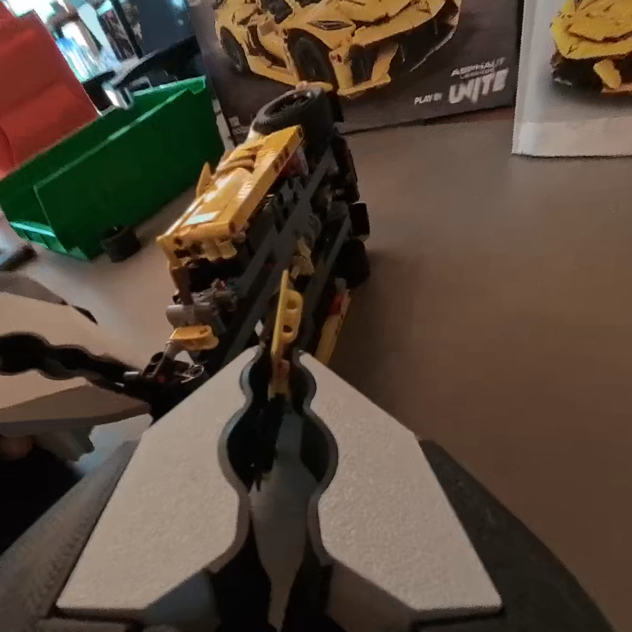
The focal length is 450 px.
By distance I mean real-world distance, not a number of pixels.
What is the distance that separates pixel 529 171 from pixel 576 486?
0.951 feet

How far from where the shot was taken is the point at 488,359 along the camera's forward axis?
0.26 meters

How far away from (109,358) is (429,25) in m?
0.48

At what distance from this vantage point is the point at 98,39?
11.317 feet

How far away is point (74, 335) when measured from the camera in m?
0.18

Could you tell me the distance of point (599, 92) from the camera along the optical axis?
371 mm

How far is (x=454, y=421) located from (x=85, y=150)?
0.74 meters

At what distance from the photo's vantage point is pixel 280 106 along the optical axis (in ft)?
0.99

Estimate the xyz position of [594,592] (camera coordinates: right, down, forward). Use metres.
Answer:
(0.100, 0.100, 0.151)

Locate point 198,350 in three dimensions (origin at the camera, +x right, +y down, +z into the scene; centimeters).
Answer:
(-5.0, 1.6, 18.3)

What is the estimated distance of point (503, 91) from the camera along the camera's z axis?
0.50 meters

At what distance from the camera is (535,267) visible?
0.30 metres

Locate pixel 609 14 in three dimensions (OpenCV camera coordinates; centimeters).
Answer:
(18.8, -18.7, 35.2)

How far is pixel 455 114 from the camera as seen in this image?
0.55 m

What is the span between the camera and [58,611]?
0.176 feet
